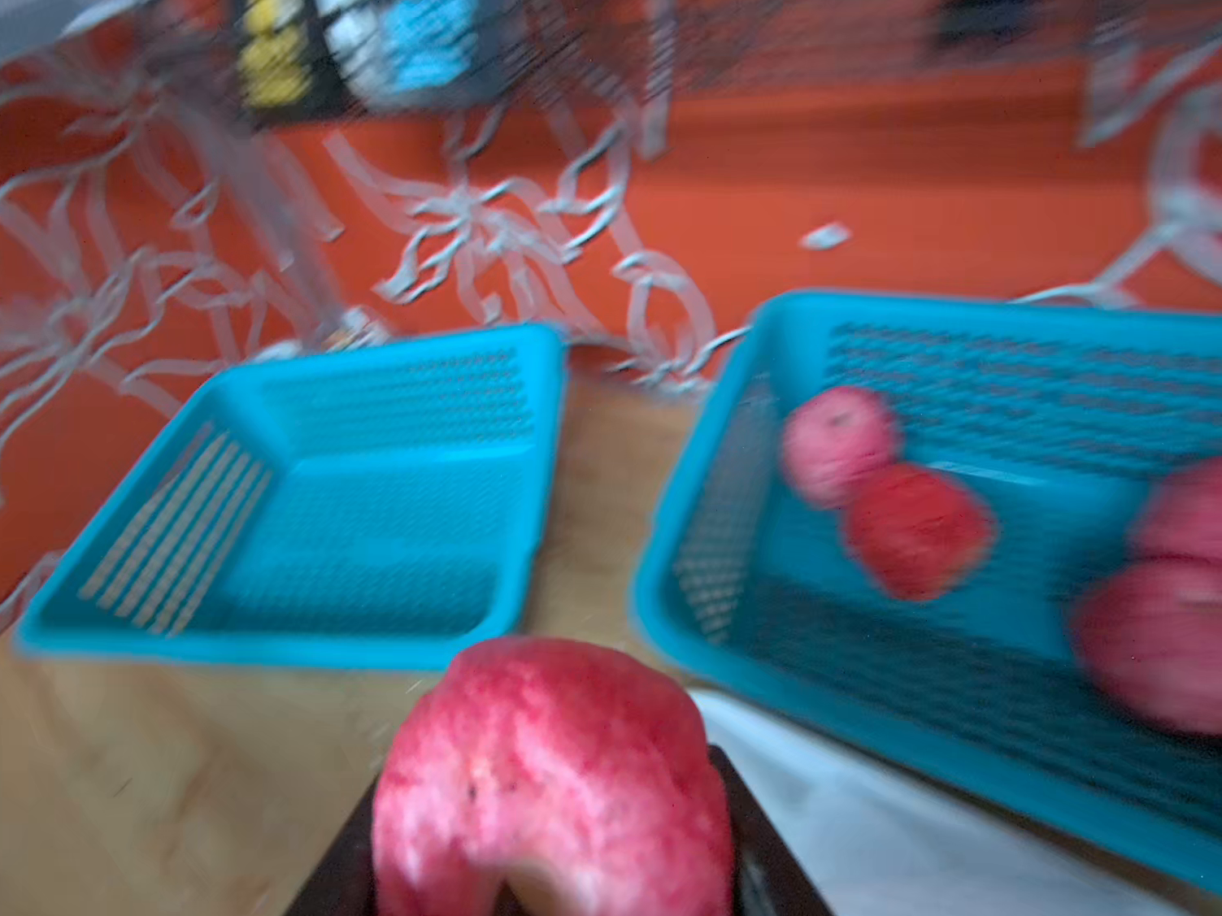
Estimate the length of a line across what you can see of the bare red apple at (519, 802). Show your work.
Actual size ≈ 4.4 cm
Edges: (375, 802), (726, 802)
Apparent size = 726 − 375 = 351 px
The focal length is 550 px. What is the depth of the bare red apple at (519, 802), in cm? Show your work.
Distance = focal length × actual size ÷ apparent size = 550 × 4.4 ÷ 351 = 6.9 cm
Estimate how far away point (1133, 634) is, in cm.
24.3
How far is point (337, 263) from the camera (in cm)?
69.3
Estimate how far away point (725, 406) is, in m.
0.33
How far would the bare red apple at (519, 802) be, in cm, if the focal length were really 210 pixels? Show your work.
Distance = focal length × actual size ÷ apparent size = 210 × 4.4 ÷ 351 = 2.6 cm
